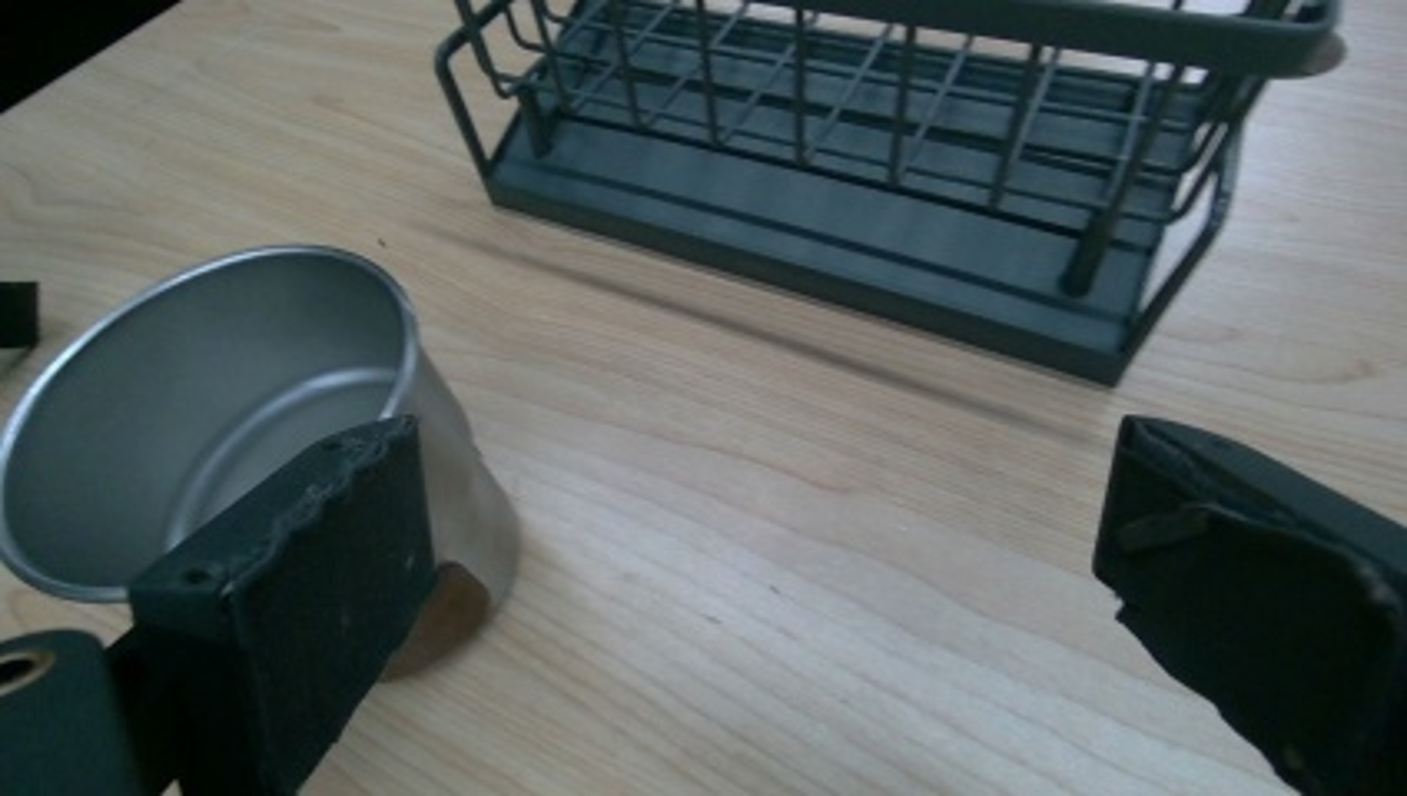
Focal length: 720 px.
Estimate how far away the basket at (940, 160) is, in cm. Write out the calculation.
Real size ≈ 23.3 cm
Opposite edges: (489, 192), (1229, 192)
Apparent size = 1229 - 489 = 740 px
Depth = focal length × real size / apparent size = 720 × 23.3 / 740 = 22.7 cm
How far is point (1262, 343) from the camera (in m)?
0.21
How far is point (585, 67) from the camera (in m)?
0.28
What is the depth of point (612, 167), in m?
0.26
